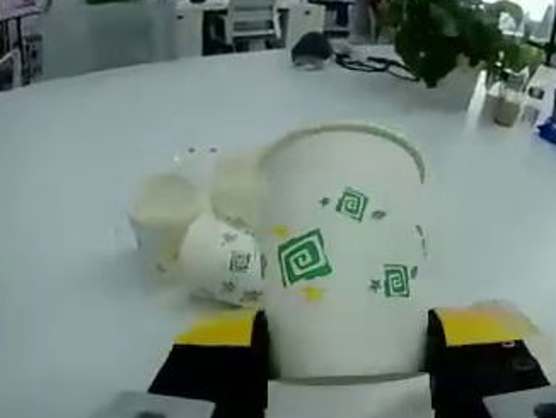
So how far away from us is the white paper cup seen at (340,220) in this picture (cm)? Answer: about 10.3 cm
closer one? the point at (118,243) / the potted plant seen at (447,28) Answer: the point at (118,243)
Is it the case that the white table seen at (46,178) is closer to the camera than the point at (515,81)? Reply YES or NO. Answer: YES
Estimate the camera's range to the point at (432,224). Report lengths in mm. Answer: about 407 mm
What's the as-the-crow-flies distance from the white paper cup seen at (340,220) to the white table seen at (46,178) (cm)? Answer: about 51.1 cm
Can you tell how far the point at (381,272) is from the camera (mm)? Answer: about 96 mm
